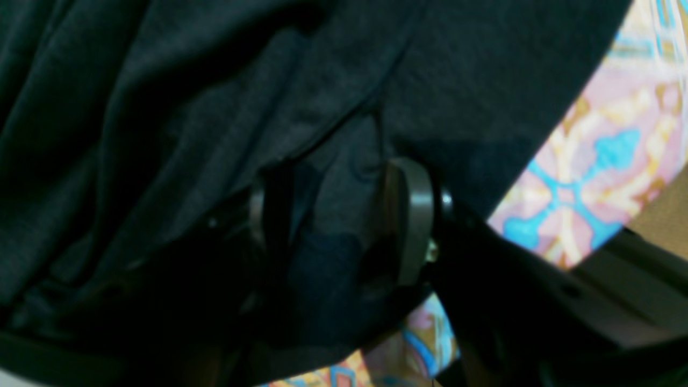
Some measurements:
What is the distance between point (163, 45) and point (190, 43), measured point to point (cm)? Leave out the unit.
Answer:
1.1
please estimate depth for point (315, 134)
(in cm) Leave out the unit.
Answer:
10.5
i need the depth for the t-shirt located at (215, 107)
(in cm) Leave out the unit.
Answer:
10.9
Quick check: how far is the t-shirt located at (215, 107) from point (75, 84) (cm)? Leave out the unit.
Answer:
5.8
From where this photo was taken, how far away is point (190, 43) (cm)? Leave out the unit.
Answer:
10.3
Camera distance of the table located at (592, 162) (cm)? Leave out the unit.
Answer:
10.5
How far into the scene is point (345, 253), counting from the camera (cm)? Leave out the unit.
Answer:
10.4
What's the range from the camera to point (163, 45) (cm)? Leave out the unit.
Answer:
10.4
